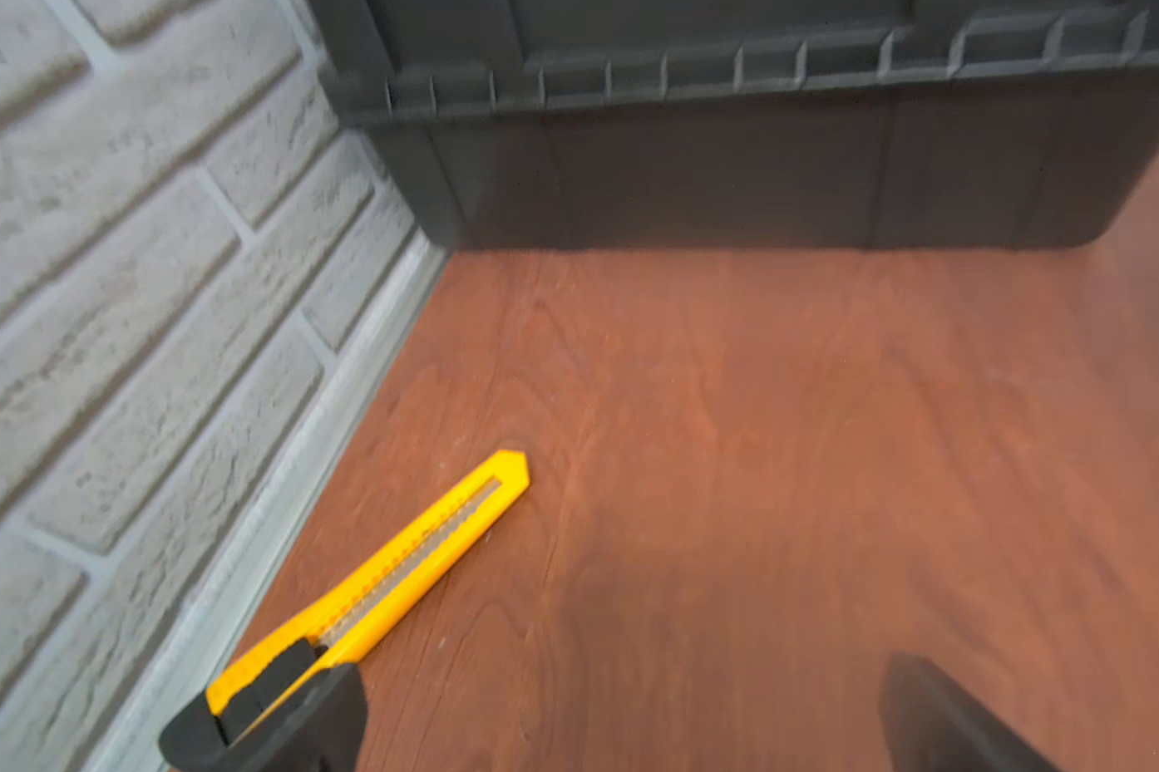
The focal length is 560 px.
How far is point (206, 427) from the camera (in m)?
0.278
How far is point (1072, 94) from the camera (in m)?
0.233
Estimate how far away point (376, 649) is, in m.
0.240
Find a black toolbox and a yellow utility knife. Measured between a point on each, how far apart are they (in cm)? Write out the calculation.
Black toolbox: at (864, 49), depth ≈ 23.2 cm
Yellow utility knife: at (332, 634), depth ≈ 23.2 cm
Gap across the image ≈ 31.7 cm
Depth gap = 23.2 - 23.2 = 0.0 cm
Straight-line distance = sqrt(gap across the image^2 + depth gap^2) = sqrt(31.7^2 + 0.0^2) = 31.7 cm
